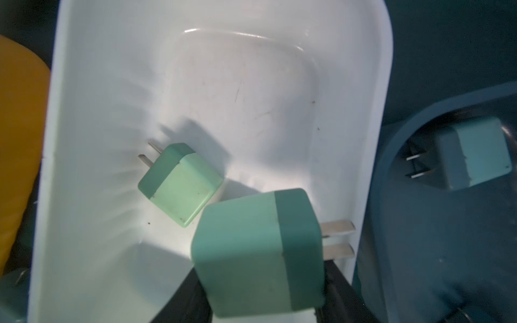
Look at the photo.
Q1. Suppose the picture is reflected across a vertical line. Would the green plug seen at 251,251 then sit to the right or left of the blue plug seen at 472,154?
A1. right

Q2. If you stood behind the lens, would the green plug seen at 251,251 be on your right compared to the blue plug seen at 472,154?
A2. no

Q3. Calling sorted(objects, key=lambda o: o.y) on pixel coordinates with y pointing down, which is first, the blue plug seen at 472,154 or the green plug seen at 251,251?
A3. the blue plug

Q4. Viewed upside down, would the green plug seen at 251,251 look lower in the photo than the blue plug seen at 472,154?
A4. no

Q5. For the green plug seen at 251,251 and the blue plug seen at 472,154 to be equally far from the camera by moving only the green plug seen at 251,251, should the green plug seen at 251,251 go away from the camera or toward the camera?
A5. away from the camera

